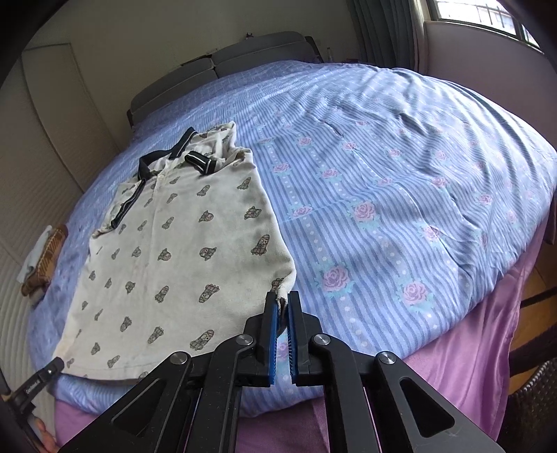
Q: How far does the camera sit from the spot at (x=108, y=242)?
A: Looks like 29.6 cm.
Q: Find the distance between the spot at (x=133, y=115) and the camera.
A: I'd estimate 141.5 cm.
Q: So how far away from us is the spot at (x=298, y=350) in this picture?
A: That's 7.4 cm.
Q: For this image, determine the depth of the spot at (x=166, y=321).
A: Its depth is about 17.8 cm.
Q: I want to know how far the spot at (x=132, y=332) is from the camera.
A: The spot at (x=132, y=332) sits about 17.7 cm away.
